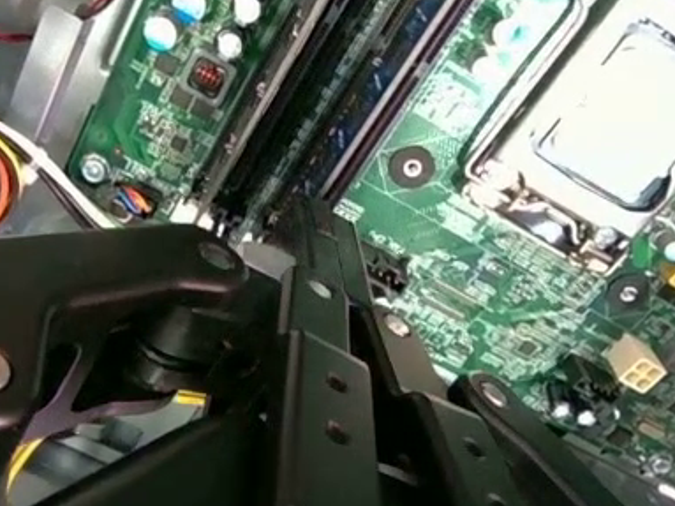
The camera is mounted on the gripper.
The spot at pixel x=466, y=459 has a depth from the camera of 3.7 inches.
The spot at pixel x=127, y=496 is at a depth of 2.7 inches.
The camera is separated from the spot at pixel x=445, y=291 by 8.2 inches.
